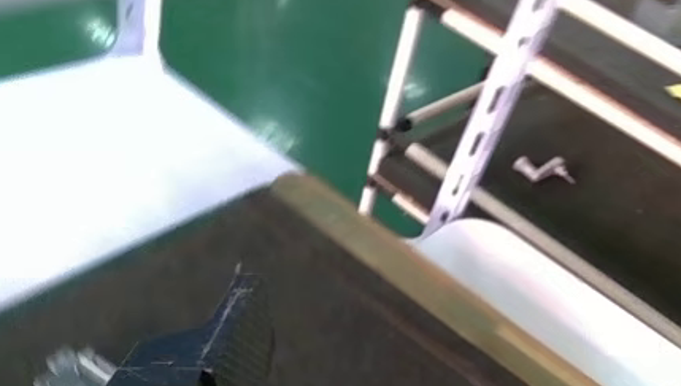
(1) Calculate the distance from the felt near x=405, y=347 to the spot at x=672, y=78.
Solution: ~754 millimetres
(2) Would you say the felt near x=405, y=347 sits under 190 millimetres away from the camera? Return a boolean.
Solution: false
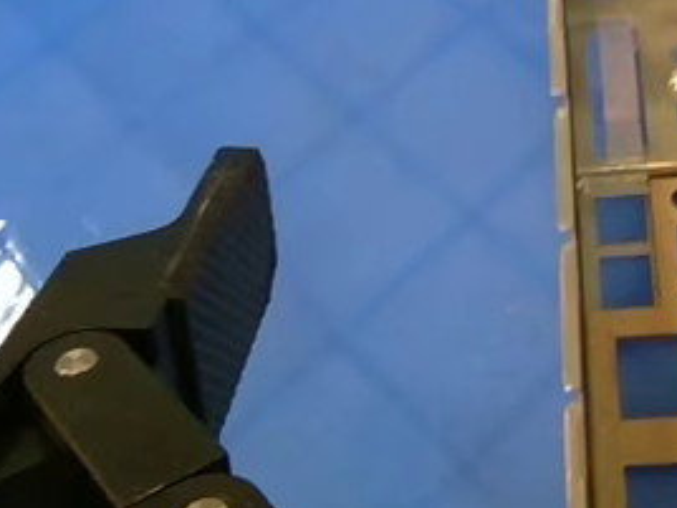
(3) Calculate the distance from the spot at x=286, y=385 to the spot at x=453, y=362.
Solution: ~29 millimetres
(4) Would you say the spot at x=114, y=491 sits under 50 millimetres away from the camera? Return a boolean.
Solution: false
